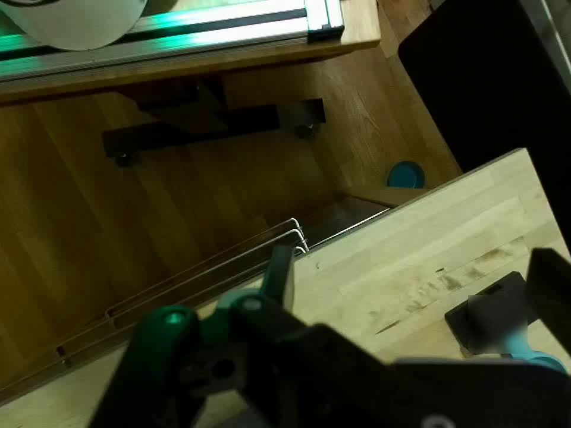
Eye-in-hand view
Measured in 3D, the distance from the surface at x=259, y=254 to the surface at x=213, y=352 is 4.1 ft.
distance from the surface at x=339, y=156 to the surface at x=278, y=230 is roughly 1.0 ft
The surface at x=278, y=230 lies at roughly 4.5 ft from the camera.
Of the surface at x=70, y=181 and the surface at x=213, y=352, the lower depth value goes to the surface at x=213, y=352.
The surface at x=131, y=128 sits 4.1 ft from the camera.
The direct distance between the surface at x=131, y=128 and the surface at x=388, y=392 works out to 4.2 ft.
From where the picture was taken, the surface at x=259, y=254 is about 4.5 ft away.
